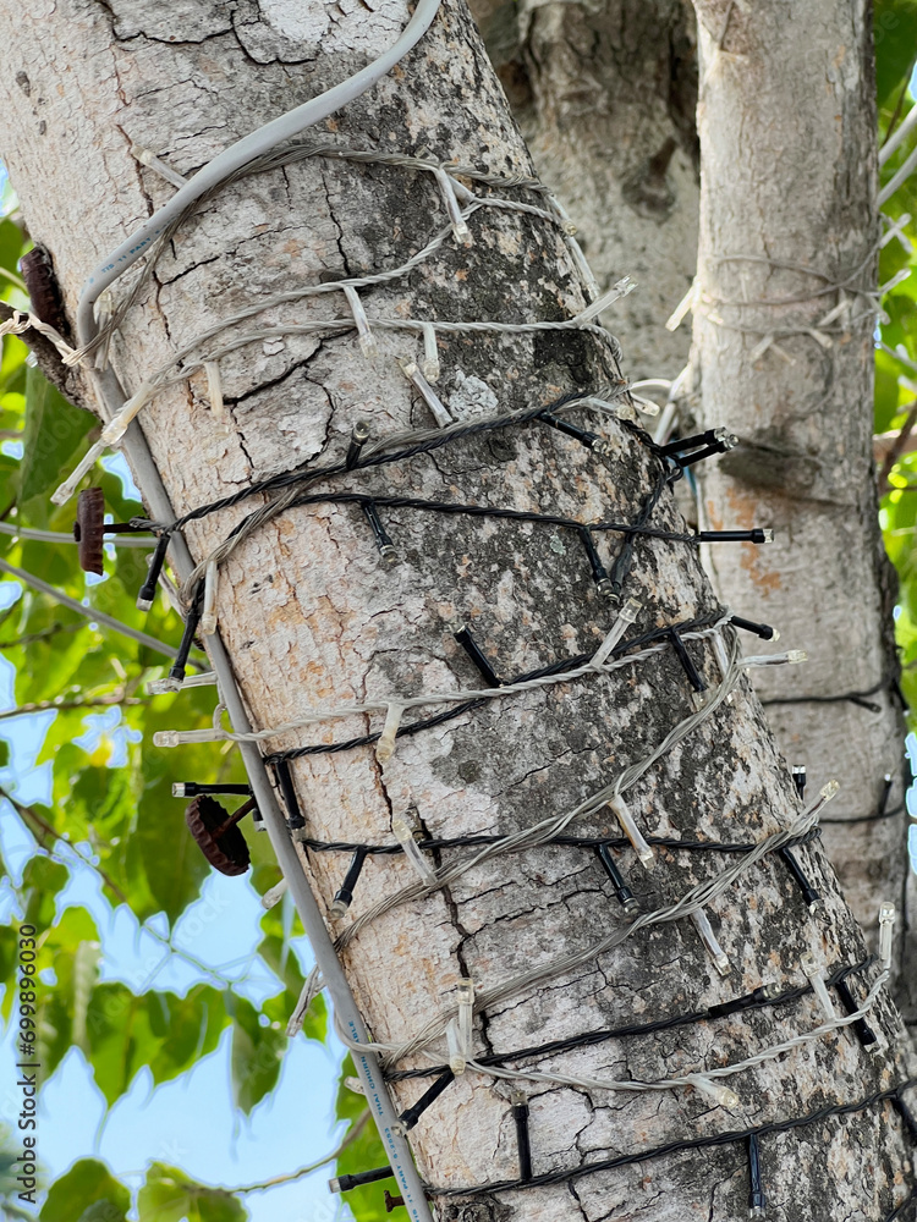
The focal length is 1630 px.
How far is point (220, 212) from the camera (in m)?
0.78
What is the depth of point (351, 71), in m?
0.80
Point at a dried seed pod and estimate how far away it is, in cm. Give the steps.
Location: (44, 289)
Edges: (31, 251), (65, 337)
Size in pixels = sqrt((65 - 31)**2 + (337 - 251)**2) = 92 px
Real size ~ 4.8 cm
Distance = focal length * real size / size in pixels = 1630 * 4.8 / 92 = 85.0 cm
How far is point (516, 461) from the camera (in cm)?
78.6
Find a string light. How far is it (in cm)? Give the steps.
Location: (461, 1028)
Edges: (456, 1074), (466, 979)
Size in pixels = sqrt((466 - 456)**2 + (1074 - 979)**2) = 96 px
Real size ~ 4.4 cm
Distance = focal length * real size / size in pixels = 1630 * 4.4 / 96 = 74.7 cm
